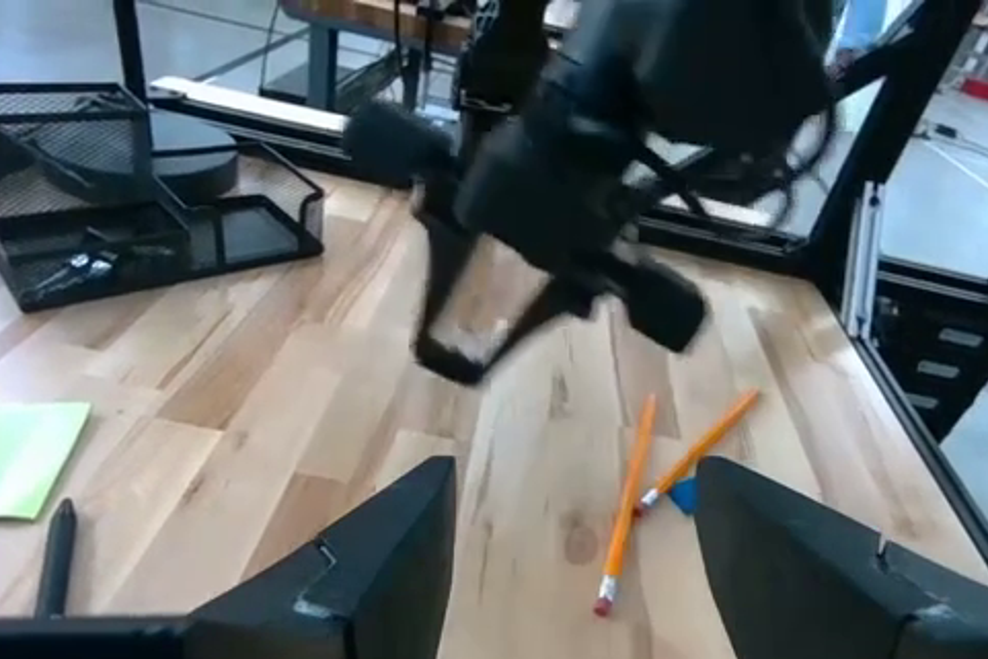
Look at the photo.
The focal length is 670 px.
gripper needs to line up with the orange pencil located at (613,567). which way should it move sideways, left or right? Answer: Right.
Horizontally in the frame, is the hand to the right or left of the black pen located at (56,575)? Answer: Right.
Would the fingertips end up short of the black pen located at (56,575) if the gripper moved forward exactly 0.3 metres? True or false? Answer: False.
